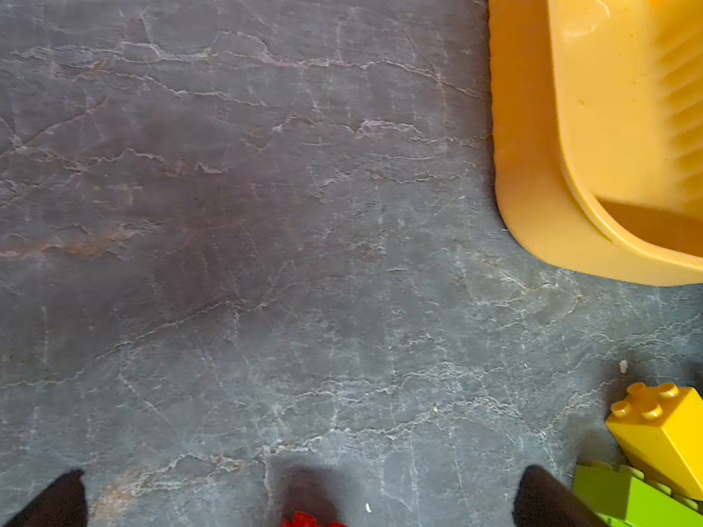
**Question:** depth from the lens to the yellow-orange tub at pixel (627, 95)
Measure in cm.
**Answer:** 32.7 cm, roughly.

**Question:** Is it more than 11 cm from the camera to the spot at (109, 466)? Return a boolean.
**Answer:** True

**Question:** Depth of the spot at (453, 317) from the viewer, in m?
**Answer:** 0.243 m, roughly.

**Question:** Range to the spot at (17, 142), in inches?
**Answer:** About 7.2 in from the camera.

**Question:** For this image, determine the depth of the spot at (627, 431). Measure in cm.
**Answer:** 25.1 cm or so.

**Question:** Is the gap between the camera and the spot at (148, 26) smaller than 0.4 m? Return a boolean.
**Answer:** True

